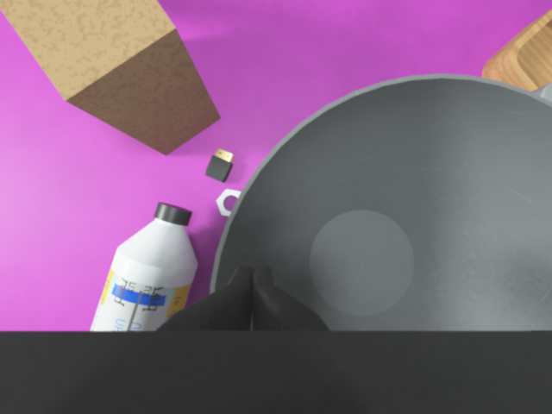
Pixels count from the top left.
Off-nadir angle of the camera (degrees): 2
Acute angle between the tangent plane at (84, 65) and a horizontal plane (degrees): 0
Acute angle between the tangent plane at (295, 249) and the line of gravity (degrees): 41
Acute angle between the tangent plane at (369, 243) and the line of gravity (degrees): 90
